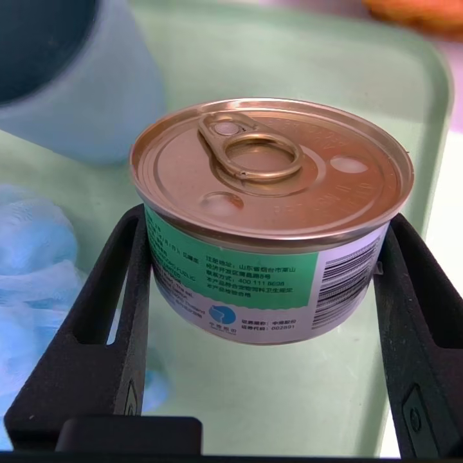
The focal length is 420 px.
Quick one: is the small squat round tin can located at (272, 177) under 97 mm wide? Yes.
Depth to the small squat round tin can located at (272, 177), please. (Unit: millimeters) Around 103 mm.
